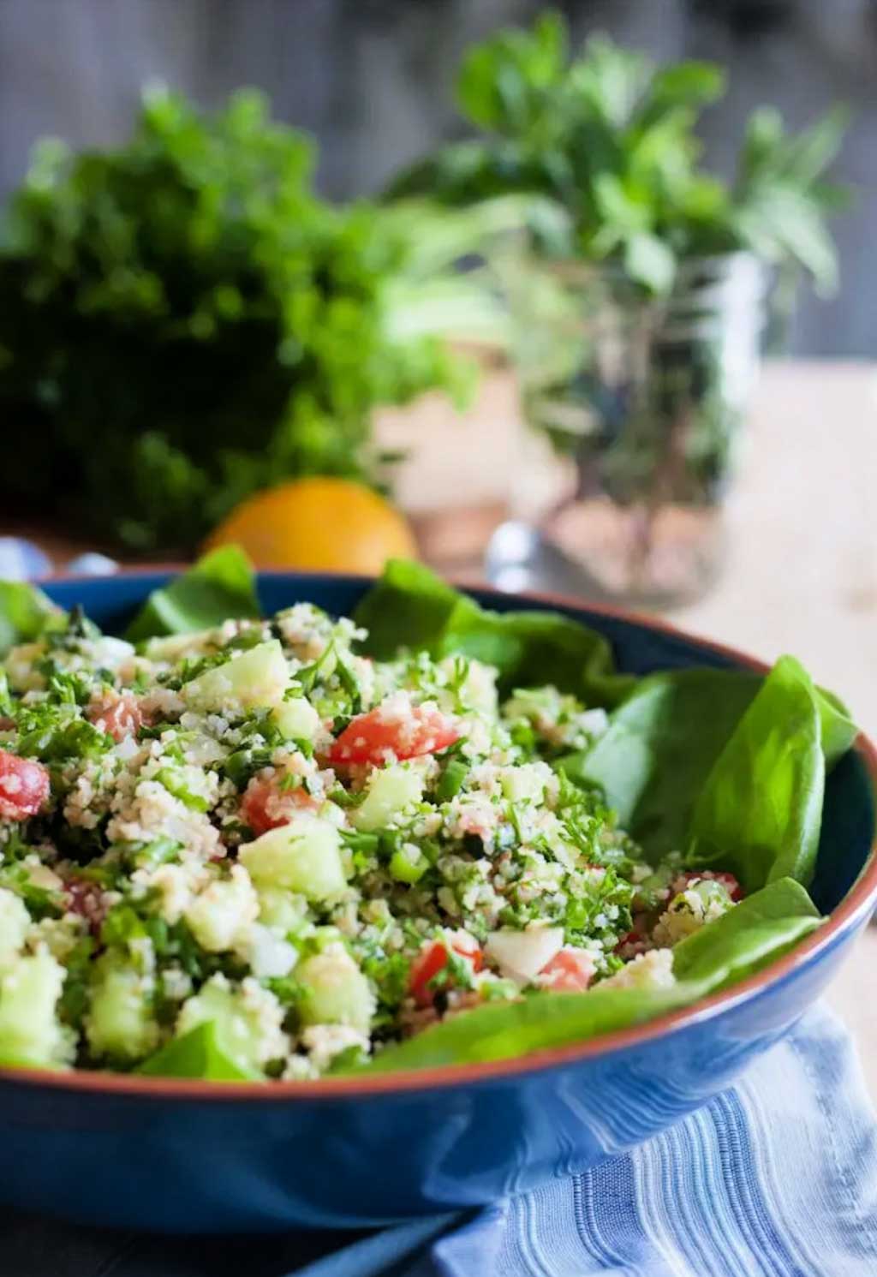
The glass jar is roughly 3.1in across.
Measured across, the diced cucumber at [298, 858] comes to 0.9in.
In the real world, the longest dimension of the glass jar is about 4.6in.
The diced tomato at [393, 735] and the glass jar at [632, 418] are 11.9in apart.
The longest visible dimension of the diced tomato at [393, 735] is 1.2in.
